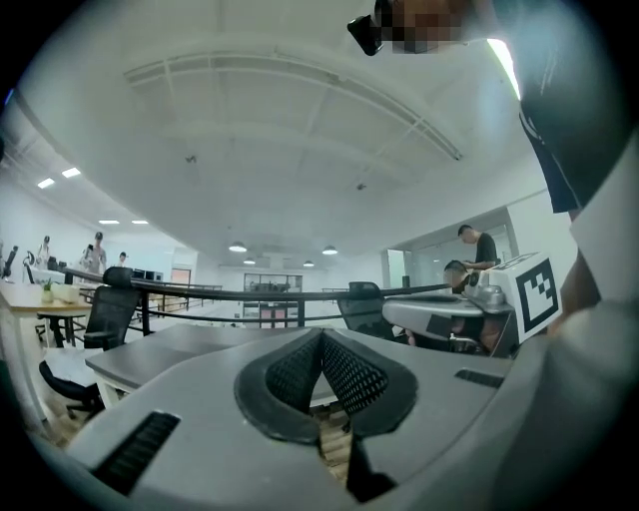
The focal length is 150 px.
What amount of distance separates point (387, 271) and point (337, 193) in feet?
10.17

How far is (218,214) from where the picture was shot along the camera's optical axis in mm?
4466

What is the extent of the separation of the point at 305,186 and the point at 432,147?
10.364 feet

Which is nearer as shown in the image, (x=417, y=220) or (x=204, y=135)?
(x=204, y=135)

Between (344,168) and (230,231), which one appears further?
(230,231)

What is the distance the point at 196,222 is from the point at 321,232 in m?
4.64

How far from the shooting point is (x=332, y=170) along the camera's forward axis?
10.714 feet

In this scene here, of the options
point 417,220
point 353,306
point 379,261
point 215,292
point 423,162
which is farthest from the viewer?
point 379,261

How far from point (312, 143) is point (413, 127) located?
1.86m

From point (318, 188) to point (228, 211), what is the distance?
3050mm

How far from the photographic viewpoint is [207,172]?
2.86 meters

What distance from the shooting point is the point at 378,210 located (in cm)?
469.2

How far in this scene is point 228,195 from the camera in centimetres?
376.3

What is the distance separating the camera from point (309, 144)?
2559mm

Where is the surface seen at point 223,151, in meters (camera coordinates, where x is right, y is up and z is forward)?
(-2.020, 2.144, 2.438)

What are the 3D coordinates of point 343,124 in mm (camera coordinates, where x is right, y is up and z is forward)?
(408, 2290, 2143)

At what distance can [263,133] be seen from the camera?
7.303ft

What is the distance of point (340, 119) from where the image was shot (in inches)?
80.39

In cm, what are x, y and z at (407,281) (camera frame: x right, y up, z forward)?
(234.0, -74.4, 368.5)

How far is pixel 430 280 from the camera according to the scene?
4.71 m

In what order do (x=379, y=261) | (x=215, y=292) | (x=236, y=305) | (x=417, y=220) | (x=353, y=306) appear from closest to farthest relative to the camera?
(x=215, y=292) → (x=353, y=306) → (x=417, y=220) → (x=379, y=261) → (x=236, y=305)

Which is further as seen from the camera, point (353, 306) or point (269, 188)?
point (269, 188)

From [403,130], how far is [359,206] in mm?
2697
